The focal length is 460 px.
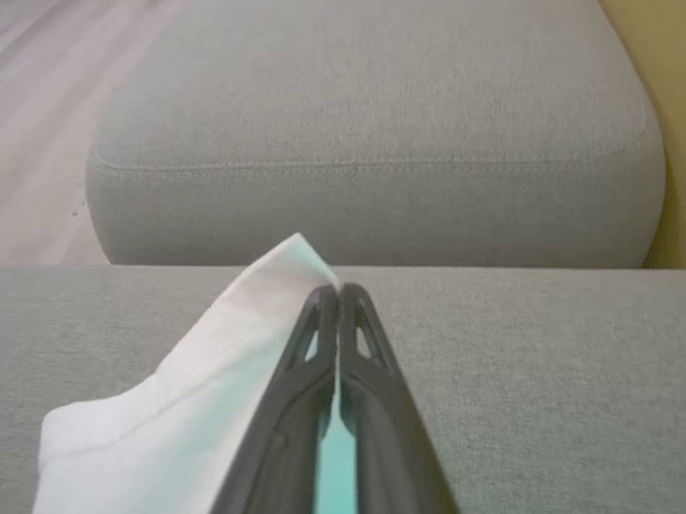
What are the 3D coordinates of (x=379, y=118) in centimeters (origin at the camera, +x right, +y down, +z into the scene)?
(3.2, -12.2, 41.2)

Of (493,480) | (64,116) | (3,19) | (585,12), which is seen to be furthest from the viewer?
(3,19)

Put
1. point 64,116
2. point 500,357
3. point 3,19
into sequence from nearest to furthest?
point 500,357 → point 64,116 → point 3,19

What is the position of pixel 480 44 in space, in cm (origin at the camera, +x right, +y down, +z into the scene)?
(13.4, -20.6, 45.3)

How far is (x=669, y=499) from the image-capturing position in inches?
6.92

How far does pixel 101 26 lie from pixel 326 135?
5.042ft

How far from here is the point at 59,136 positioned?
1130 millimetres

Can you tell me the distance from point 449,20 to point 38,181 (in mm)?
967

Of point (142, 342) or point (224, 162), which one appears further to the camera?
point (224, 162)

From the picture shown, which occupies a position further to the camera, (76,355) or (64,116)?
(64,116)

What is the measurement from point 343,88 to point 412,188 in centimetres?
11.8

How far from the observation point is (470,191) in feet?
1.319

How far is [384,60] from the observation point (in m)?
0.449

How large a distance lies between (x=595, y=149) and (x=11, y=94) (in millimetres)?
1540

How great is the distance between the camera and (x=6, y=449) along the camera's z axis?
21.5cm

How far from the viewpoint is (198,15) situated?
0.576m

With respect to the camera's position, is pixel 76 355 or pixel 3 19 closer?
pixel 76 355

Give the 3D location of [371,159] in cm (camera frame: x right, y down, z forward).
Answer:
(2.4, -8.4, 40.3)

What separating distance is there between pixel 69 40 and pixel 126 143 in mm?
1391

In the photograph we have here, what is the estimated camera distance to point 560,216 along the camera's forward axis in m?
0.404

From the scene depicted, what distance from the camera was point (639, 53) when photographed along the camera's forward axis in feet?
1.568

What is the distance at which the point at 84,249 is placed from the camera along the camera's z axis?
86.2cm

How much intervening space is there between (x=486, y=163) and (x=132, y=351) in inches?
11.97
